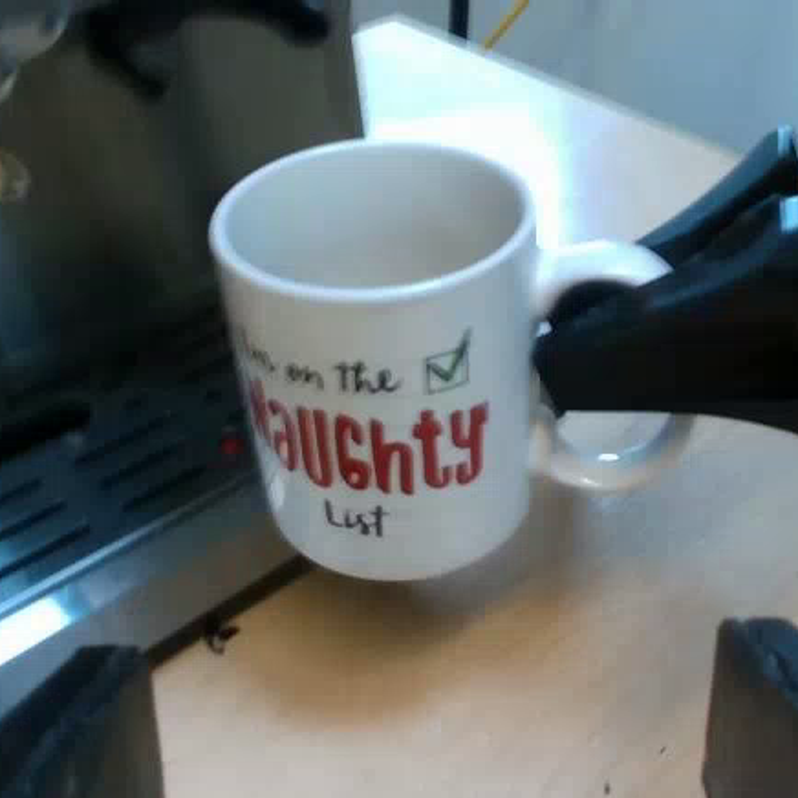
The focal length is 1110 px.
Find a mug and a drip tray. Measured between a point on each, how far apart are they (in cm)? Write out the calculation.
Mug: at (374, 368), depth ≈ 26.2 cm
Drip tray: at (37, 531), depth ≈ 36.6 cm
Difference across the image ≈ 12.1 cm
Depth difference = 36.6 - 26.2 = 10.4 cm
Distance = sqrt(difference across the image^2 + depth difference^2) = sqrt(12.1^2 + 10.4^2) = 16.0 cm
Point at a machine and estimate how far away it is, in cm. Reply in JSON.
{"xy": [163, 182], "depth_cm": 43.9}
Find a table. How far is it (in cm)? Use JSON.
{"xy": [621, 604], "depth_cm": 42.5}
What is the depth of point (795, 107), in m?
1.317
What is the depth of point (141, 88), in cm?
34.9
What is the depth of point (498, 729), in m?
0.381
